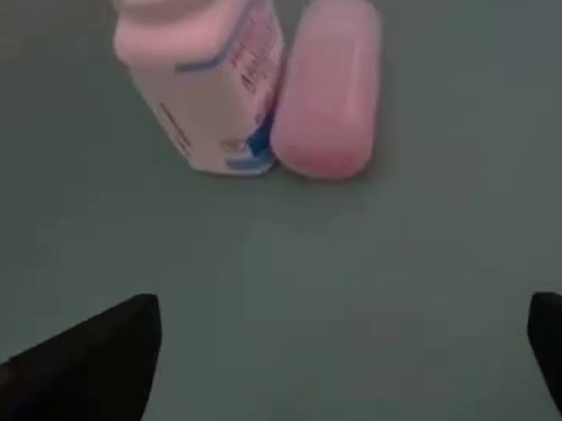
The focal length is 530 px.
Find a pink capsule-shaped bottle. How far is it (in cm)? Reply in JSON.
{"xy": [327, 86], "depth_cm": 16.9}
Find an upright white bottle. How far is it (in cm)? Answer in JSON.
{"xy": [188, 52], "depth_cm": 14.6}
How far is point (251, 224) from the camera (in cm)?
18.4
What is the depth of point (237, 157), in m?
0.182
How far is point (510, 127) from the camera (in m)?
0.181
